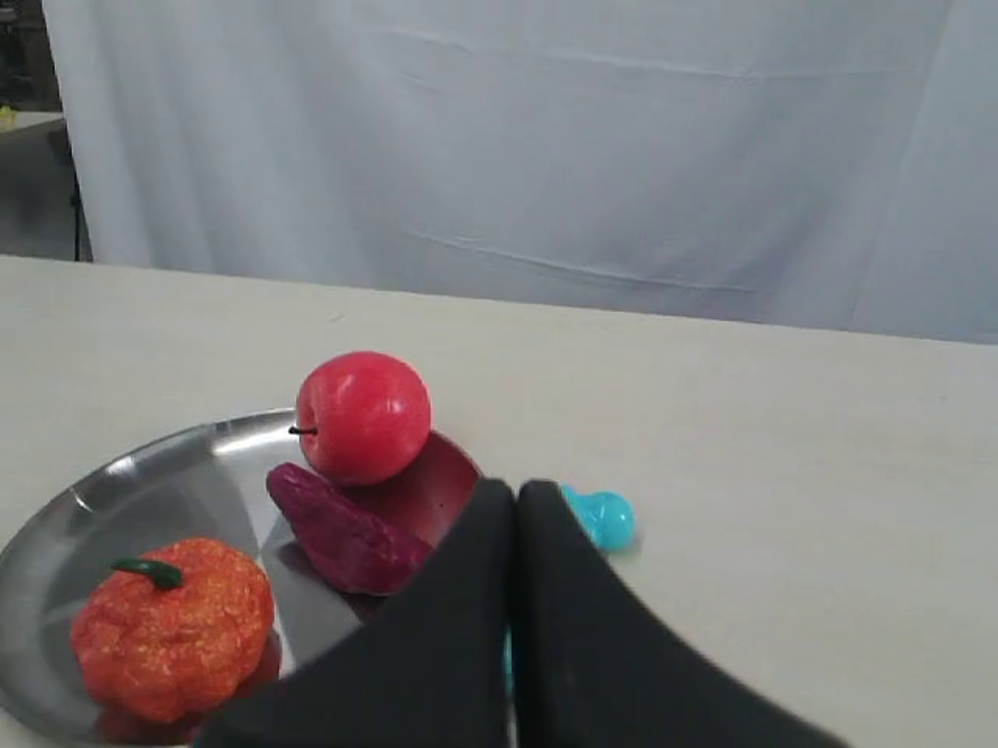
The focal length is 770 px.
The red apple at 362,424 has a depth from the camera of 43.6 cm.
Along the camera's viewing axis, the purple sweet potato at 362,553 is 38.1 cm out.
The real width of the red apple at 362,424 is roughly 7.9 cm.
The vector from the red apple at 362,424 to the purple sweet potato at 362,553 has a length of 8.1 cm.
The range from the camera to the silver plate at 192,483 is 47.4 cm.
